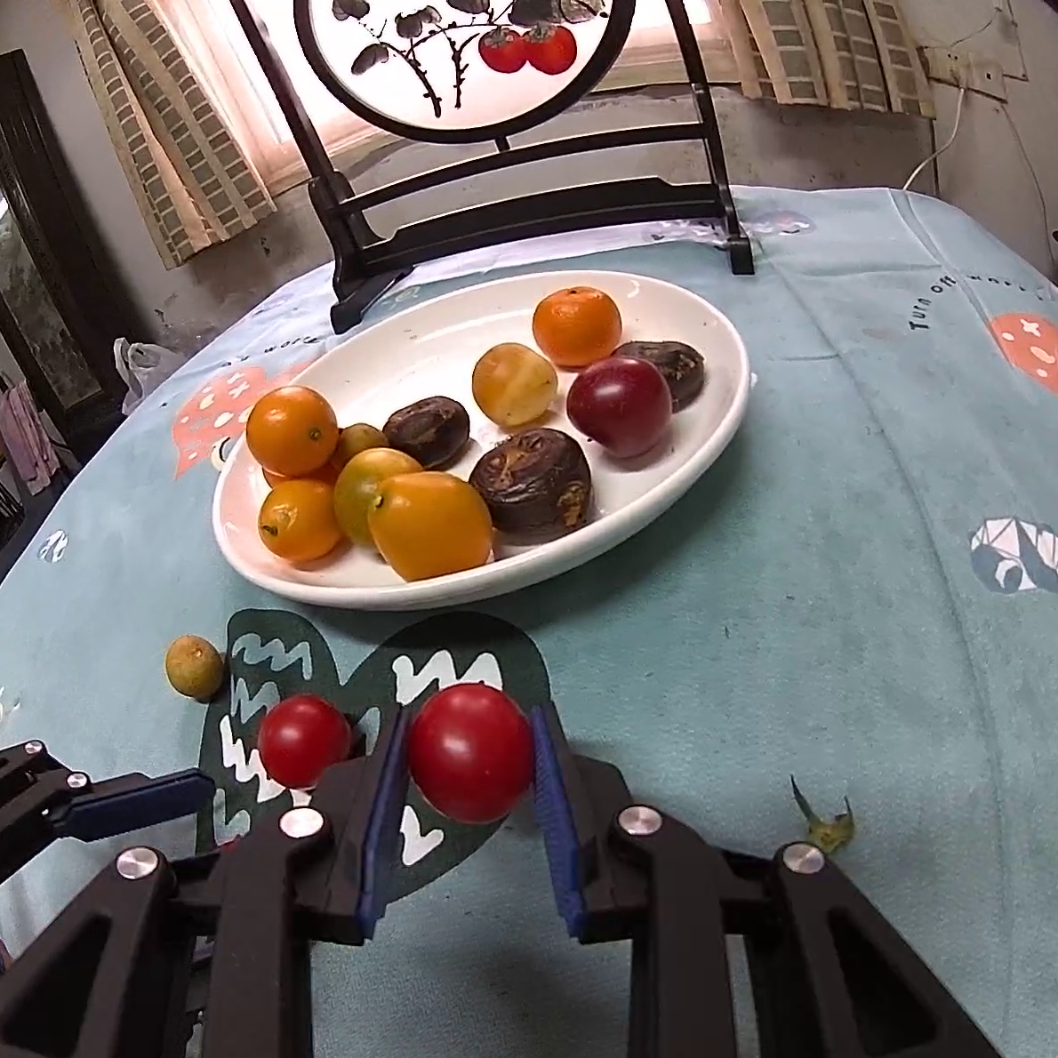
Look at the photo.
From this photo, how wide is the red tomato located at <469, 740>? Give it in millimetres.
I'd estimate 29 millimetres.

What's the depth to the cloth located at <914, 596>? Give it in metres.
It's roughly 0.130 metres from the lens.

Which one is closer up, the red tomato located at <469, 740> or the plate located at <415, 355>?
The red tomato is closer to the camera.

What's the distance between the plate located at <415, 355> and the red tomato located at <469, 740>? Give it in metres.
The distance is about 0.282 metres.

